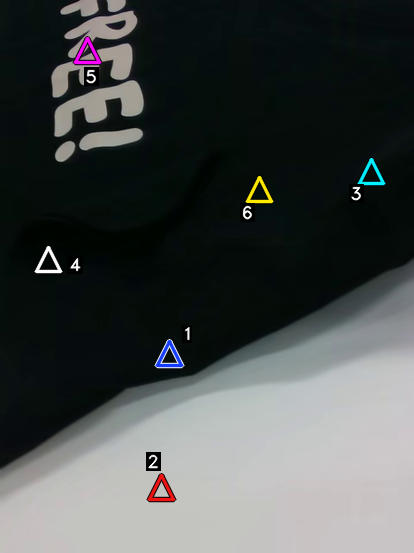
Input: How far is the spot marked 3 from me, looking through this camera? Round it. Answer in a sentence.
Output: Relative to the camera, the spot marked 3 sits at a depth of 21 centimetres.
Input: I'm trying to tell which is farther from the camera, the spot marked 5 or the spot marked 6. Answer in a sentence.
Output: Given the spot marked 5 and the spot marked 6, the farther one from the lens is the spot marked 5.
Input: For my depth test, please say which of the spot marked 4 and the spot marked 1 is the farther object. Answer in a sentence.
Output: When the spot marked 4 and the spot marked 1 are compared by camera distance, the farther is the spot marked 4.
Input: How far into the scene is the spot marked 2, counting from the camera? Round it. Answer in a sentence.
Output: The spot marked 2 has a depth from the camera of 19 centimetres.
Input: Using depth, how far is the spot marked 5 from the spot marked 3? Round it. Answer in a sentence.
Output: The distance from the spot marked 5 to the spot marked 3 is 21 centimetres.
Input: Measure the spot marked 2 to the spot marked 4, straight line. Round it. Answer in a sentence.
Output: A string stretched from the spot marked 2 to the spot marked 4 would measure 12 centimetres.
